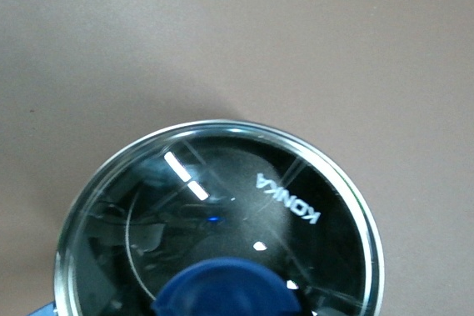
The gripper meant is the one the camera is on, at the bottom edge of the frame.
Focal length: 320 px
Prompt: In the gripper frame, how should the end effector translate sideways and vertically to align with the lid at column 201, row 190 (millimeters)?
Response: left by 7 mm, up by 60 mm

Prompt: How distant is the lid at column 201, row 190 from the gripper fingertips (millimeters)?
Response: about 64 mm

